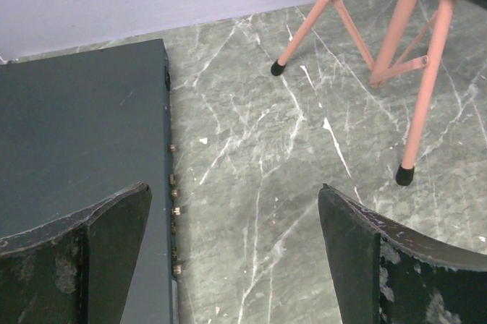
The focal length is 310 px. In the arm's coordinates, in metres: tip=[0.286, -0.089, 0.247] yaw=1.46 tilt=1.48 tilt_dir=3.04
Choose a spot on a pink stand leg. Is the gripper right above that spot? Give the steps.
Pink stand leg: pixel (405, 172)
Going straight down, the gripper lands at: (251, 287)
Gap right in the picture ~ 0.189 m
Gap up in the picture ~ 0.125 m
Picture right, in the arm's axes = (cos(yaw), sin(yaw)) = (cos(1.46), sin(1.46)) = (0.111, 0.994)
Picture up, in the arm's axes = (-sin(yaw), cos(yaw)) = (-0.994, 0.111)
Move = gap right * picture right + gap up * picture up = 0.189 * (0.111, 0.994) + 0.125 * (-0.994, 0.111) = (-0.103, 0.202) m
Goal = tip + move = (0.286, -0.089) + (-0.103, 0.202) = (0.183, 0.113) m
Distance to move = sqrt((-0.103)**2 + 0.202**2) = 0.227 m
Lined up (within 0.02 m)? 0.227 >= 0.02, so no
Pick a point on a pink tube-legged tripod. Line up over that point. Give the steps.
Pink tube-legged tripod: pixel (383, 71)
Going straight down, the gripper lands at: (251, 287)
Gap right in the picture ~ 0.170 m
Gap up in the picture ~ 0.237 m
Picture right, in the arm's axes = (cos(yaw), sin(yaw)) = (cos(1.46), sin(1.46)) = (0.111, 0.994)
Picture up, in the arm's axes = (-sin(yaw), cos(yaw)) = (-0.994, 0.111)
Move = gap right * picture right + gap up * picture up = 0.170 * (0.111, 0.994) + 0.237 * (-0.994, 0.111) = (-0.217, 0.195) m
Goal = tip + move = (0.286, -0.089) + (-0.217, 0.195) = (0.069, 0.106) m
Distance to move = sqrt((-0.217)**2 + 0.195**2) = 0.292 m
Lined up already (within 0.02 m)? 0.292 >= 0.02, so no
